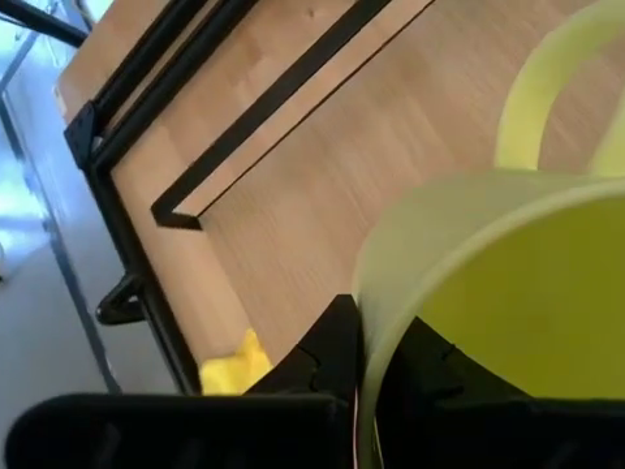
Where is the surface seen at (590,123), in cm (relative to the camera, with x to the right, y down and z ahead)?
(11.1, -4.4, 16.5)

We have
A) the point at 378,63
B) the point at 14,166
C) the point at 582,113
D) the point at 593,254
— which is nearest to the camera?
the point at 593,254

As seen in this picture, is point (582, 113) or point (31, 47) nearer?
point (582, 113)

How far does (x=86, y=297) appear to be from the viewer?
2.087 meters

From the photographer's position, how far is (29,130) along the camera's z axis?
2450 millimetres

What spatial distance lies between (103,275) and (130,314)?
1.763 m

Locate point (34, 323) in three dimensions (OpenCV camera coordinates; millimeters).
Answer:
(-1505, 483, 2293)

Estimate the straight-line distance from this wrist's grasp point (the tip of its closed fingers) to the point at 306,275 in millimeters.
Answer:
95

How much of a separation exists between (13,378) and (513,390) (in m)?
2.949

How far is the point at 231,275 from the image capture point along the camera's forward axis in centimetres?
22.5

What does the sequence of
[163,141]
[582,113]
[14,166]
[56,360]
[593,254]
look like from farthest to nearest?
[14,166] > [56,360] > [163,141] > [582,113] > [593,254]

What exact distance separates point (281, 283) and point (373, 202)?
6.0cm

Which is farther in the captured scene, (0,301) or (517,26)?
(0,301)

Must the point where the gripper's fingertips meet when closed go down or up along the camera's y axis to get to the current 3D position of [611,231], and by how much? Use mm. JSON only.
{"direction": "up", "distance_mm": 21}

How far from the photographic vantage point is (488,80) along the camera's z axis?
0.176 meters

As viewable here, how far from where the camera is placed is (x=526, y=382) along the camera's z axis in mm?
136

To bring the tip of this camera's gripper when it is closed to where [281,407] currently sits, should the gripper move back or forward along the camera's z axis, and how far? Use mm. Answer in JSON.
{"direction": "back", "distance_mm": 75}

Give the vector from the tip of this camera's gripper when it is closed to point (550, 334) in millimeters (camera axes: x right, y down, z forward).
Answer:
(63, 11, 22)

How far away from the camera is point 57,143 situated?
7.569 feet

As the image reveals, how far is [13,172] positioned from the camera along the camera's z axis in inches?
98.66

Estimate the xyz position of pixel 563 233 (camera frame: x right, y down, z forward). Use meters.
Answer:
(0.072, 0.000, 0.119)

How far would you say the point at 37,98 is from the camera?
7.986 feet

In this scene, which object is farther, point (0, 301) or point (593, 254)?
point (0, 301)

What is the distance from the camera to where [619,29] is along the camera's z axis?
0.305ft

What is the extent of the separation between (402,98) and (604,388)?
0.138m

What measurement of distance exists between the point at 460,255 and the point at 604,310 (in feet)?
0.269

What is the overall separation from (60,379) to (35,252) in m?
0.712
